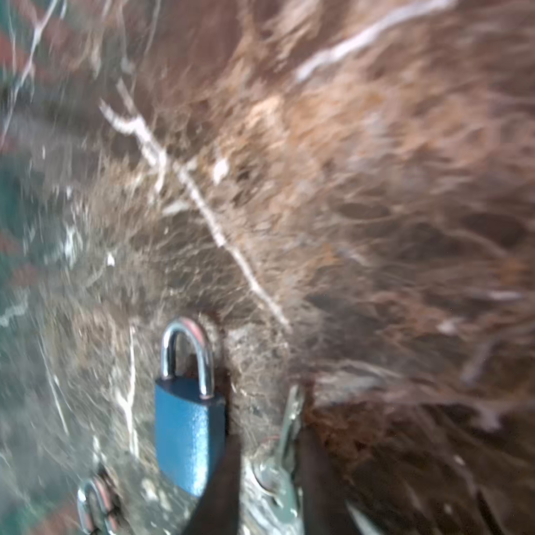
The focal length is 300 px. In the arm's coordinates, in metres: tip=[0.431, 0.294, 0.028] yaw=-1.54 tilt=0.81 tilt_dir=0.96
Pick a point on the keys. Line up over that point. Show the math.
Keys: at (276, 473)
Going straight down, the gripper lands at: (283, 436)
Error right in the picture ≈ -0.004 m
Error up in the picture ≈ -0.015 m
Picture right, in the arm's axes = (cos(yaw), sin(yaw)) = (cos(-1.54), sin(-1.54)) = (0.031, -1.000)
Picture up, in the arm's axes = (-sin(yaw), cos(yaw)) = (1.000, 0.031)
Move = error right × picture right + error up × picture up = -0.004 × (0.031, -1.000) + (-0.015) × (1.000, 0.031) = (-0.015, 0.004) m
New position = tip + move = (0.431, 0.294) + (-0.015, 0.004) = (0.416, 0.298) m
Length of the move = √((-0.015)² + 0.004²) = 0.016 m
Lined up already (within 0.02 m)? 0.016 < 0.02, so yes
